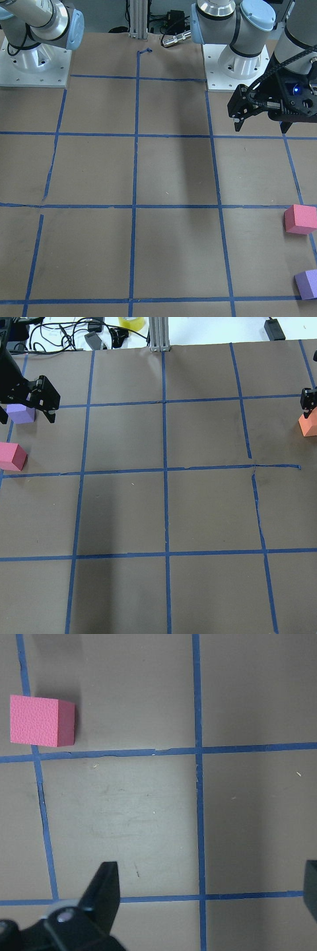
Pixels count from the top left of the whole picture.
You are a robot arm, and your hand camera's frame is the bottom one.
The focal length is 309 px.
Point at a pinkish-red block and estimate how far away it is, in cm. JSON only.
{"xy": [40, 721], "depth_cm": 38.4}
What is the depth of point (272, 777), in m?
0.460
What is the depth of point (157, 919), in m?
0.513
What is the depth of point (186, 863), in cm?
49.1
